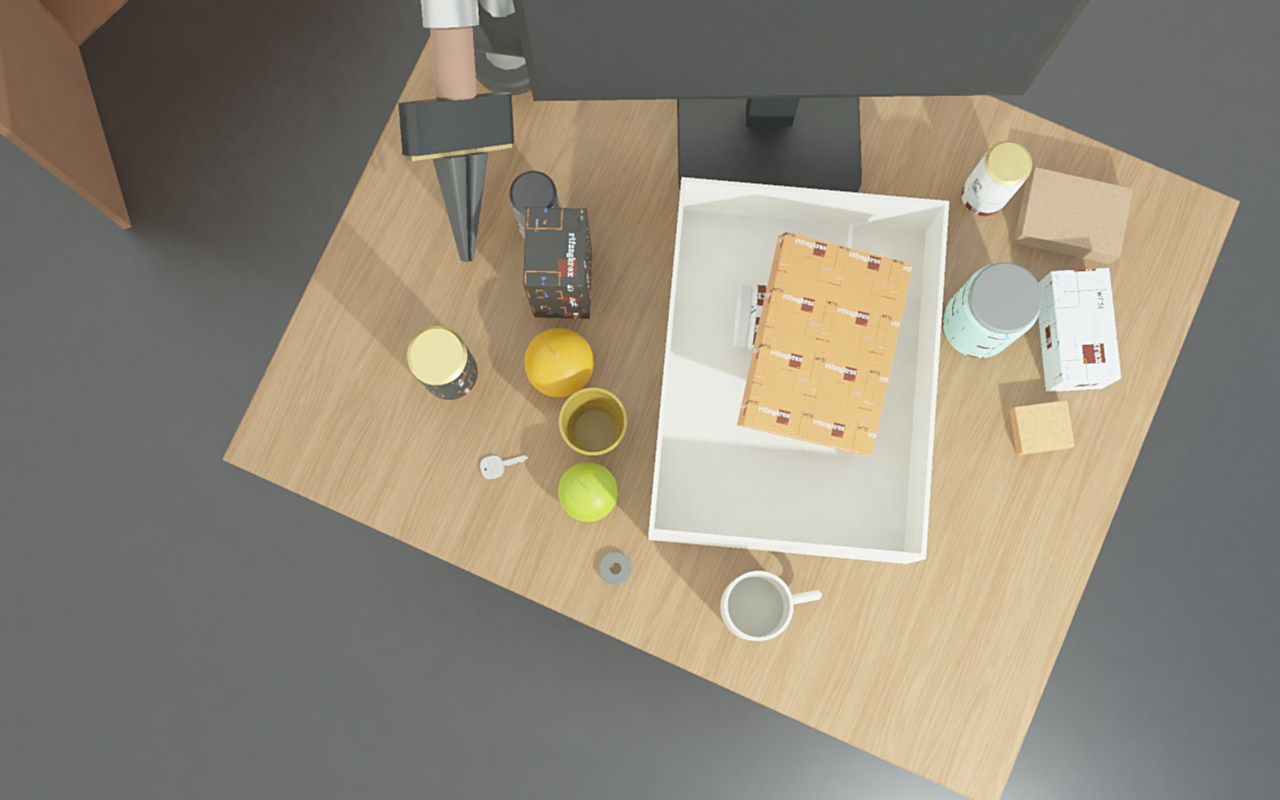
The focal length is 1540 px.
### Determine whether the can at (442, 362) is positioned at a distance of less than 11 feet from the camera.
Yes.

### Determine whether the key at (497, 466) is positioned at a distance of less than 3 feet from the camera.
No.

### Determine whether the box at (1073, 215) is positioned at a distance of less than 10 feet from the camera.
Yes.

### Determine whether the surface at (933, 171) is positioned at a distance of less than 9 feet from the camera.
Yes.

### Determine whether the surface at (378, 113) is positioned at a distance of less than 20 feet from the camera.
Yes.

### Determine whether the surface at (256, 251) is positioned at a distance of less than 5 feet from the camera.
No.

